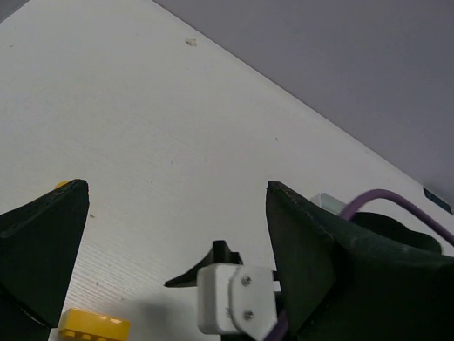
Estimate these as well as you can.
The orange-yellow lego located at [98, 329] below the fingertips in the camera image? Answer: Yes.
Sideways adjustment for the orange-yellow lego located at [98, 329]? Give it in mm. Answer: Left 83 mm.
